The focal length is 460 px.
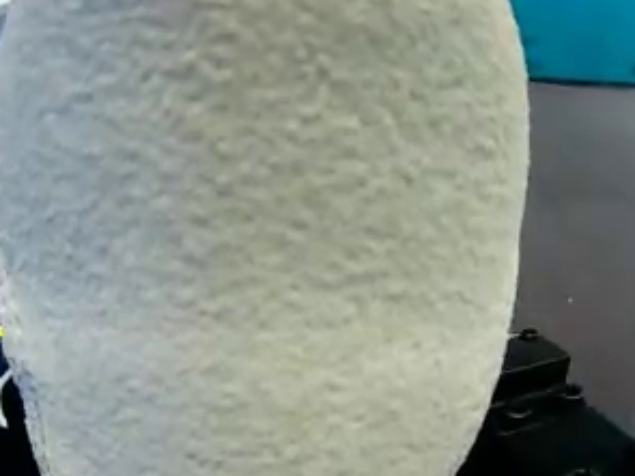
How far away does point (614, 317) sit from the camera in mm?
155

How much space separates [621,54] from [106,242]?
1.782ft

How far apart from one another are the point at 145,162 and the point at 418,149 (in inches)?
1.18

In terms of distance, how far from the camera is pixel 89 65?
1.65 inches

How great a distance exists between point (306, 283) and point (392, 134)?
1.9cm

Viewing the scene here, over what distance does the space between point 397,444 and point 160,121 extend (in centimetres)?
5.0

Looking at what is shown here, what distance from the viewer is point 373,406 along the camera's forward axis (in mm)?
54

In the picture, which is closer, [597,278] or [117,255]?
[117,255]

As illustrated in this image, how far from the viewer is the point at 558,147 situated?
27.5 cm

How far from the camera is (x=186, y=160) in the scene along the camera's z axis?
44 millimetres

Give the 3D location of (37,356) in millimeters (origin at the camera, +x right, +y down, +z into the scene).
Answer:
(-35, 17, 50)

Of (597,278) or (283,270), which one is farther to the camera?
(597,278)

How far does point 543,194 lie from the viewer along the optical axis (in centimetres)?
22.6

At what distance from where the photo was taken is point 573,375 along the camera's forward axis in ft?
0.442

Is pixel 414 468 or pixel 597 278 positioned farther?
pixel 597 278

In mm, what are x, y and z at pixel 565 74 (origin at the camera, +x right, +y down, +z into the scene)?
(260, -149, 393)

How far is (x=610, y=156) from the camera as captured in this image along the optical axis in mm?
271

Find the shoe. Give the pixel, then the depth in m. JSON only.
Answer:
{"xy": [257, 201], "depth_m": 0.046}
